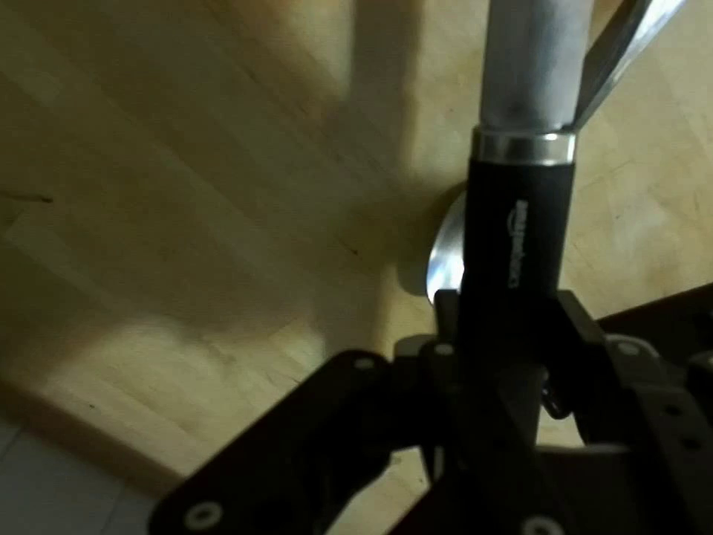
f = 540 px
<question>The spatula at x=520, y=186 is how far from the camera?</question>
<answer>132 mm.</answer>
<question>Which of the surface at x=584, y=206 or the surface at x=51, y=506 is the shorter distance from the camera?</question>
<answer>The surface at x=584, y=206.</answer>
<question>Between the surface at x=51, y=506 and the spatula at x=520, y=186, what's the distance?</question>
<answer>333 mm.</answer>
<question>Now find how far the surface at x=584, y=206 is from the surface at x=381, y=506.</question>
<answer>246 mm.</answer>
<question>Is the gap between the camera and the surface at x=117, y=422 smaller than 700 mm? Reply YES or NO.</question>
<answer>YES.</answer>
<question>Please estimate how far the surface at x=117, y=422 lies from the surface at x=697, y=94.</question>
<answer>335 mm.</answer>
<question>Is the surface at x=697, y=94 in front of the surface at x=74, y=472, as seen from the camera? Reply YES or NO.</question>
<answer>YES.</answer>
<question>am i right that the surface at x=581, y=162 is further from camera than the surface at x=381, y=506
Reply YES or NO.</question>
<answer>NO.</answer>
